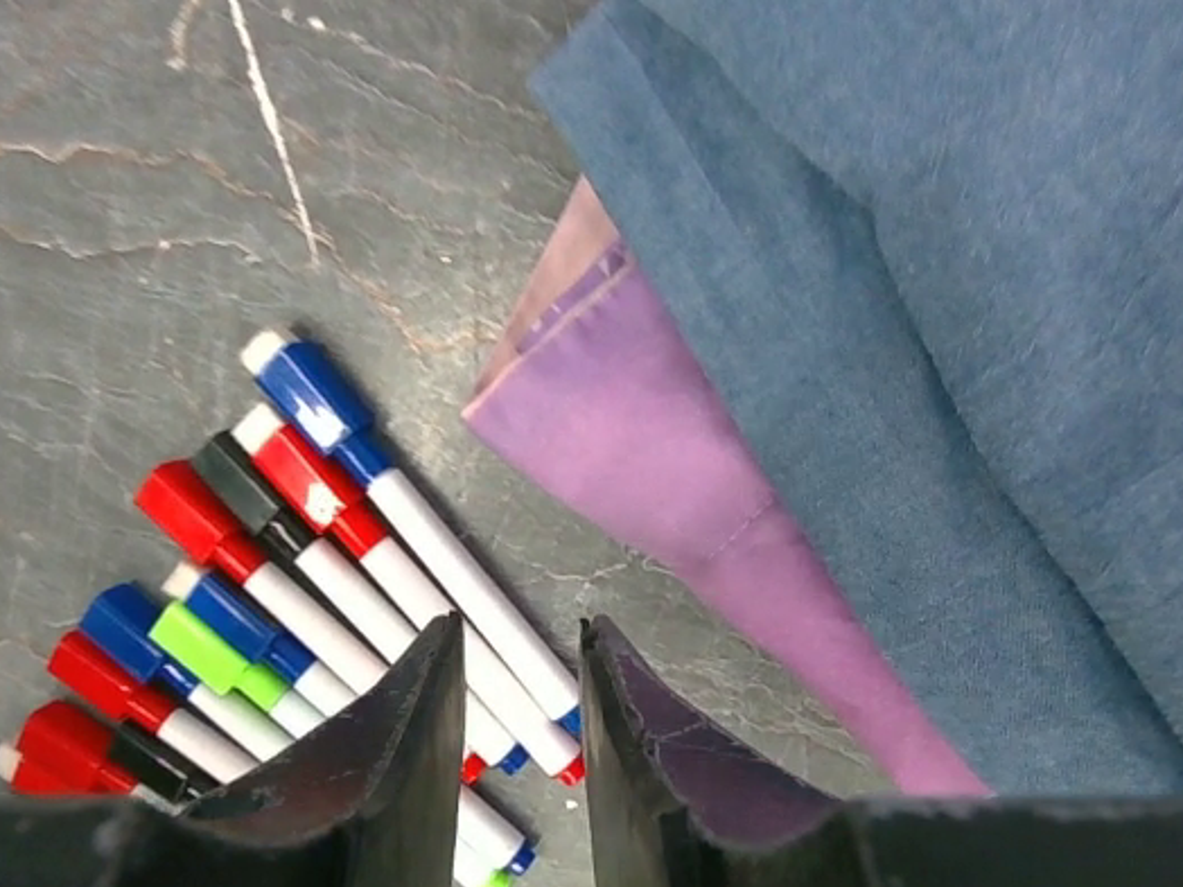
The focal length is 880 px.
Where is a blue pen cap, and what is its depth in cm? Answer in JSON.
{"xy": [120, 619], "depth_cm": 21.6}
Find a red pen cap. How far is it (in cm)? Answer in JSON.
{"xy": [181, 506], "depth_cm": 20.5}
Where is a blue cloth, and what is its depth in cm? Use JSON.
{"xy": [940, 235], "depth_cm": 12.8}
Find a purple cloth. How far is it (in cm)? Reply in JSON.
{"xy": [599, 405], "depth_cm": 15.6}
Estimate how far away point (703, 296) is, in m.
0.15
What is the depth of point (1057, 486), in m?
0.13
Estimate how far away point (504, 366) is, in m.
0.16
